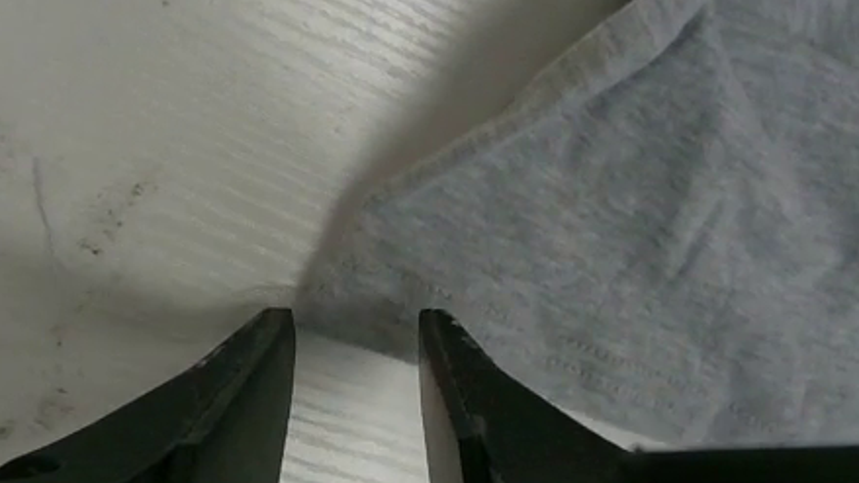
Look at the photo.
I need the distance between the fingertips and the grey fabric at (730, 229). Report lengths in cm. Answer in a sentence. Right now, the grey fabric at (730, 229) is 9.1 centimeters from the gripper tips.
